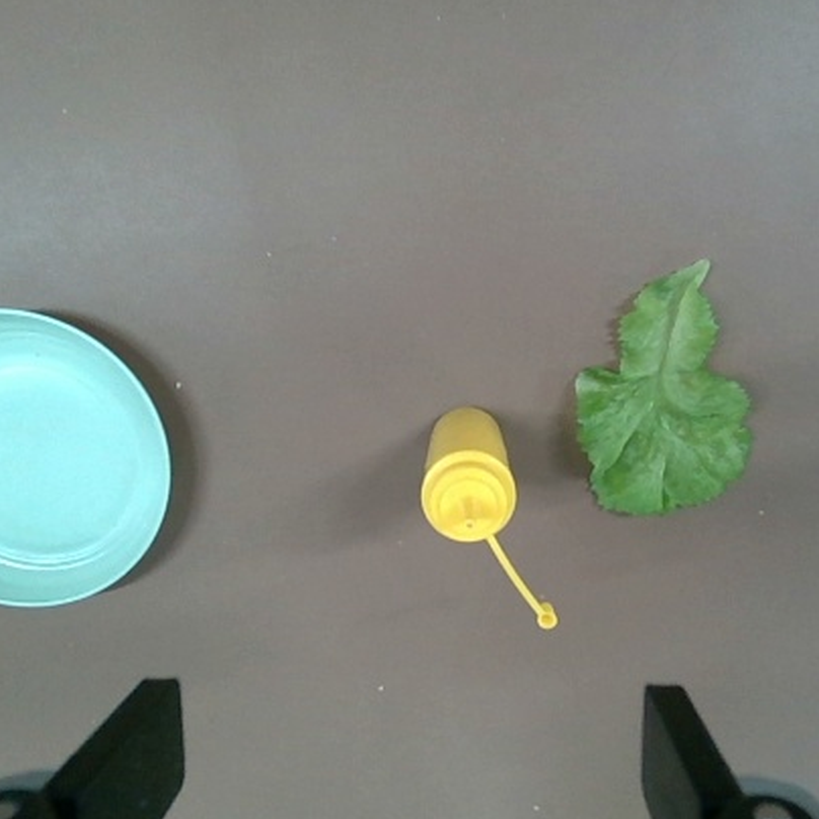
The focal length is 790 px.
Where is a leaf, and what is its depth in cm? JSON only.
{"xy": [661, 432], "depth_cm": 52.0}
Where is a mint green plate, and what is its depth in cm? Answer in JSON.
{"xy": [13, 453], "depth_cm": 52.0}
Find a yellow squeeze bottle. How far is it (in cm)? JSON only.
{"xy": [469, 485], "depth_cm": 38.1}
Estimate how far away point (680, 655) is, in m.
0.56
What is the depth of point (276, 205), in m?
0.50
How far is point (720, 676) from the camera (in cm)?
56.7
